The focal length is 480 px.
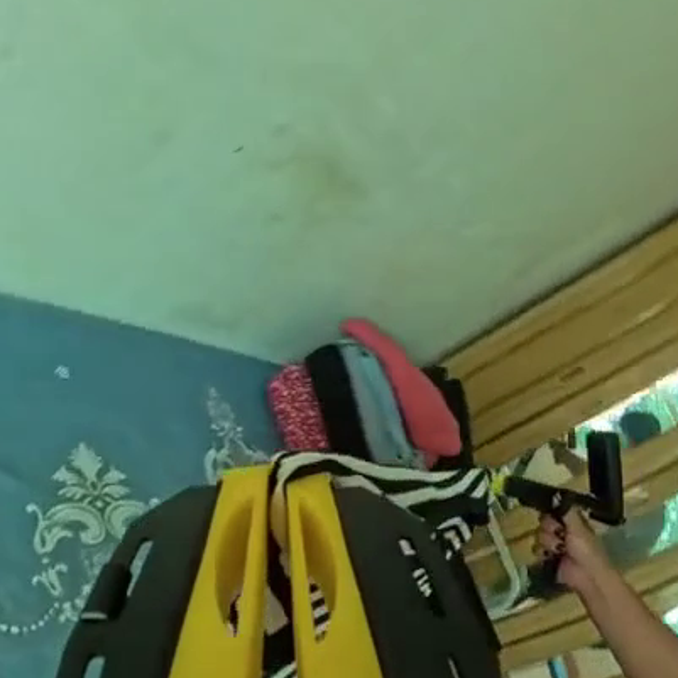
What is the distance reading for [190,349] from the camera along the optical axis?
3.301 ft

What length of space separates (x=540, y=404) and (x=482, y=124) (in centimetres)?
101.3

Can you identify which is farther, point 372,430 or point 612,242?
point 612,242

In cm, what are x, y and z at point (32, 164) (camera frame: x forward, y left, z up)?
(56.3, 39.7, 26.7)

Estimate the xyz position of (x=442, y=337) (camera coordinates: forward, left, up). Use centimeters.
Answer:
(169.2, -36.2, 1.5)

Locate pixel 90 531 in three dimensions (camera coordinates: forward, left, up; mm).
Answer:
(534, 331, -241)

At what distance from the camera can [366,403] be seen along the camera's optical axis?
1.048 meters

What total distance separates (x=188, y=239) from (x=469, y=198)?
643 millimetres

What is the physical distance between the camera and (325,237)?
3.283ft

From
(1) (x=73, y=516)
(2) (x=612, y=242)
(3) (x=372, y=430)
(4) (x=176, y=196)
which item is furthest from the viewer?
(2) (x=612, y=242)

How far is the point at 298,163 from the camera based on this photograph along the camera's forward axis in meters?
0.811

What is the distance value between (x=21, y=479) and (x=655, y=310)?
5.969 feet

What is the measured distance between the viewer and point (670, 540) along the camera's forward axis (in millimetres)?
1298

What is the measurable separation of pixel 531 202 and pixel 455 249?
9.49 inches

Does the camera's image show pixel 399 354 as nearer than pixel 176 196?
No

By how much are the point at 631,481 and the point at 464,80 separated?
130.5 cm

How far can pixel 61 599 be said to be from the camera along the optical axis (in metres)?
0.438

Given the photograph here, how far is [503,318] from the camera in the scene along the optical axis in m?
1.795

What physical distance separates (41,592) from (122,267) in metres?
0.558

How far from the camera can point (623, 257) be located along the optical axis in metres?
1.601

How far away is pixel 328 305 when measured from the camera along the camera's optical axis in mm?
1213

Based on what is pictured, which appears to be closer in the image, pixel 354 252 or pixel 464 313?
pixel 354 252

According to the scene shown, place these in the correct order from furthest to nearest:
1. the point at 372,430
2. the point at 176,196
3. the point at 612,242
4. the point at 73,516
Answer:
the point at 612,242, the point at 372,430, the point at 176,196, the point at 73,516
